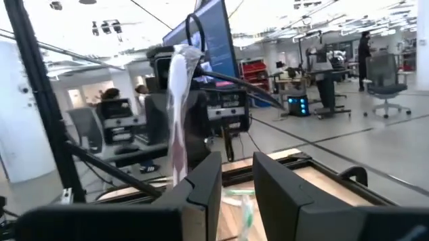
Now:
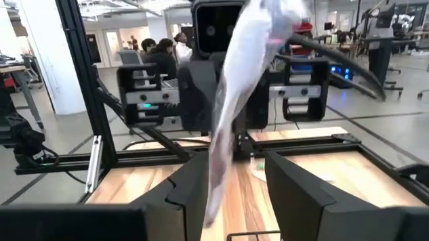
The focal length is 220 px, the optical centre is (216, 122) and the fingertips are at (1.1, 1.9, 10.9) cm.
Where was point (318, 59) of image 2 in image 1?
[239, 89]
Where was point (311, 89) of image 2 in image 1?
[238, 109]
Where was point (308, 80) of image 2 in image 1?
[236, 104]
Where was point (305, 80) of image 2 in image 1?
[235, 104]
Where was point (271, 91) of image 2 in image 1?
[209, 111]
